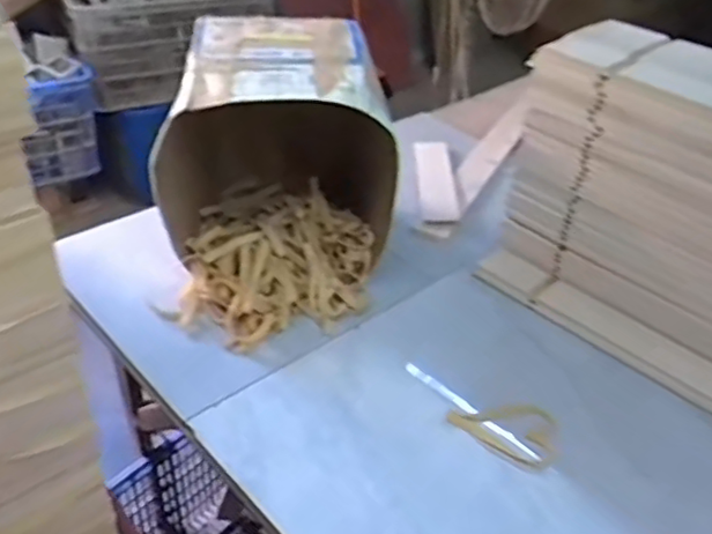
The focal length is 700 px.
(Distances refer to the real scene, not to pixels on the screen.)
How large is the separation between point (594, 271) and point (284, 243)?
1.334 ft

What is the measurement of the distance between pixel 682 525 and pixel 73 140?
6.068 feet

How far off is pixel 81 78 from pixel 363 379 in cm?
153.9

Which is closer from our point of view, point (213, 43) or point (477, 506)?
point (477, 506)

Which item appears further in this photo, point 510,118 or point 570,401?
point 510,118

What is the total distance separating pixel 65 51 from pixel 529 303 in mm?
1638

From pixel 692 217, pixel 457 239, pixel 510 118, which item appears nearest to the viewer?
pixel 692 217

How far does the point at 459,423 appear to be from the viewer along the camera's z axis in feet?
2.503

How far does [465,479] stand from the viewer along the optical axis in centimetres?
71.5

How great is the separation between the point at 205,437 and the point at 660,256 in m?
0.573

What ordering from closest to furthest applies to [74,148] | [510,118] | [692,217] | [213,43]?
[692,217]
[213,43]
[510,118]
[74,148]

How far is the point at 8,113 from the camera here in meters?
0.422

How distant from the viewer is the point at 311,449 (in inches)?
29.12

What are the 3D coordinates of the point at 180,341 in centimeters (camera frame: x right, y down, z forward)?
(-21.2, 9.0, 84.8)

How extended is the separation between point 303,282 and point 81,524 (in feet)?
1.267

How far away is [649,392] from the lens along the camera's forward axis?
825 mm

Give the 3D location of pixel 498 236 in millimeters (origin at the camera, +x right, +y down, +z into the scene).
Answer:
(203, -43, 996)

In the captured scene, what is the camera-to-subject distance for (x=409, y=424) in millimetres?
761

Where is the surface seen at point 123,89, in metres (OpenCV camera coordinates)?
(-0.686, -0.522, 2.066)

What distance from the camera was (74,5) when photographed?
1972 mm

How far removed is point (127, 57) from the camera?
2065 millimetres

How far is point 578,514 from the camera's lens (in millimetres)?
699

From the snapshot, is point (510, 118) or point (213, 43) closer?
point (213, 43)
